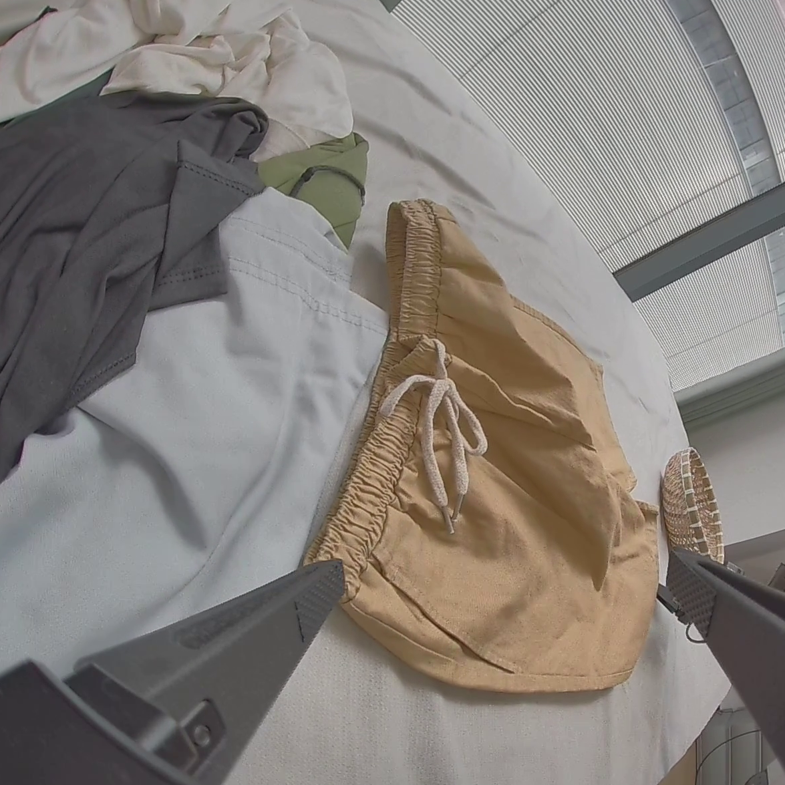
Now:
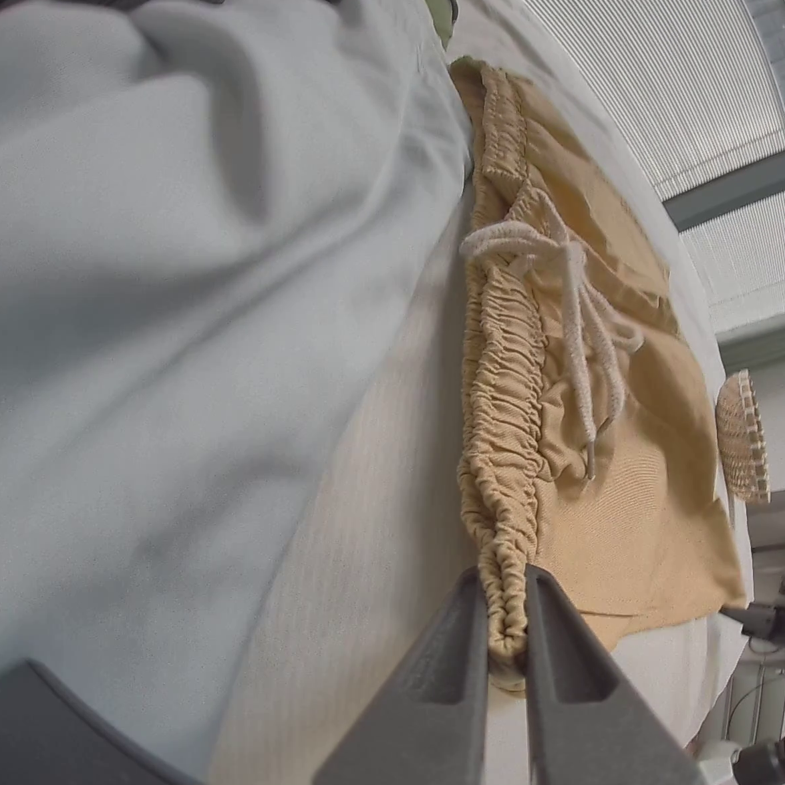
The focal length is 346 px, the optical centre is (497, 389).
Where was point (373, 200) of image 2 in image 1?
[271, 472]
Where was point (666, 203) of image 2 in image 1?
[630, 266]
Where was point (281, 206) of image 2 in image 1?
[210, 533]
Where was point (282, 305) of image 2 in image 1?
[222, 585]
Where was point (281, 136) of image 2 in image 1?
[199, 500]
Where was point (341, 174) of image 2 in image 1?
[243, 480]
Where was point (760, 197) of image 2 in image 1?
[720, 254]
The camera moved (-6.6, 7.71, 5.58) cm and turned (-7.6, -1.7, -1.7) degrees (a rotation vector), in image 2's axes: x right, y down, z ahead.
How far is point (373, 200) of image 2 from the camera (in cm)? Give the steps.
In image 1: (271, 472)
Lens distortion: too large to triangulate
Depth ≈ 9.8 cm
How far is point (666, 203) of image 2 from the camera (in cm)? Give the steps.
In image 1: (630, 266)
Lens distortion: too large to triangulate
Depth ≈ 125.0 cm
